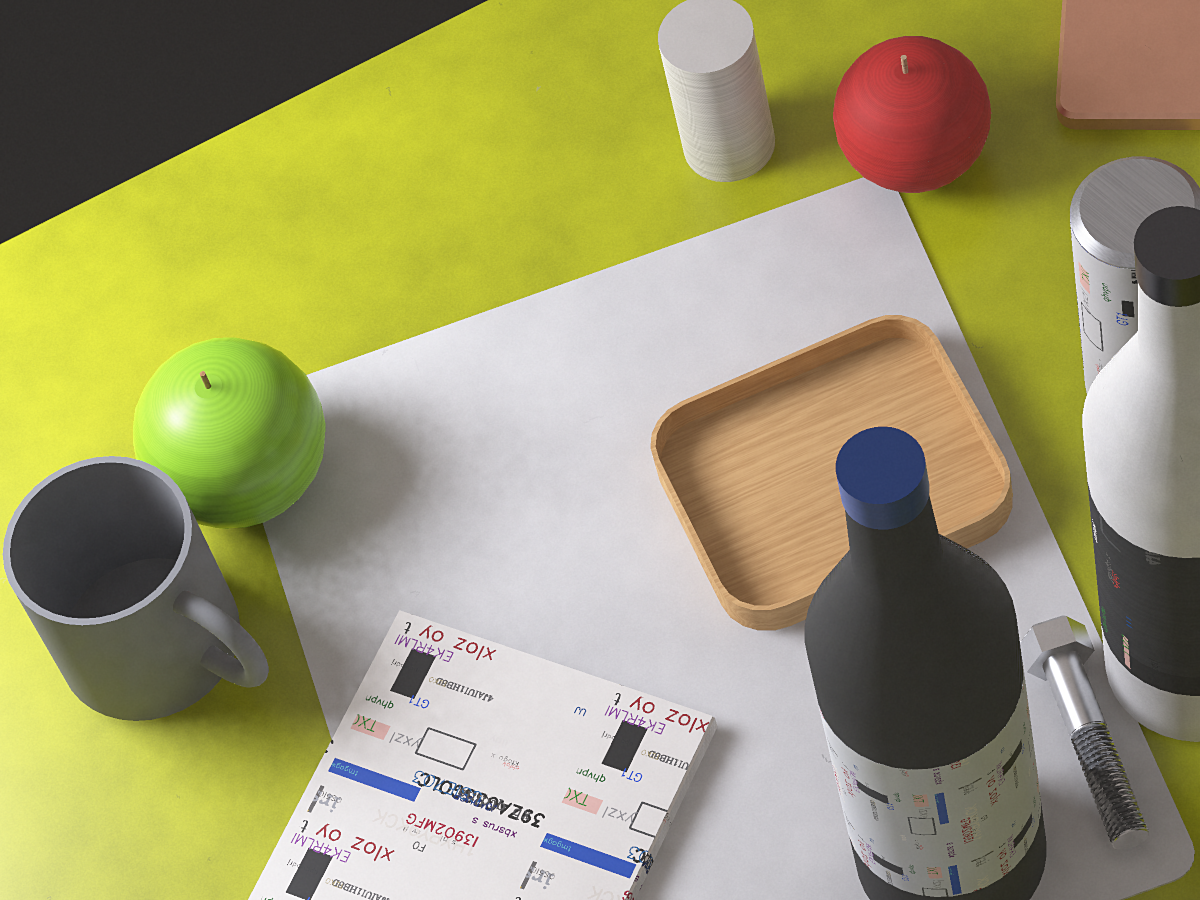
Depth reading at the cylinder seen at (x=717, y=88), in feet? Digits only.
5.5
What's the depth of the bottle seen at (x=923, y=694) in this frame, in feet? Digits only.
4.5
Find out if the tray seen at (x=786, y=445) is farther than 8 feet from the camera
no
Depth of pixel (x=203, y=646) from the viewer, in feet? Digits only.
5.3
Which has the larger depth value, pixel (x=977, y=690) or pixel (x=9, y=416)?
pixel (x=9, y=416)
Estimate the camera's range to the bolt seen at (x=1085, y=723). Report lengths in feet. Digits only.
5.1
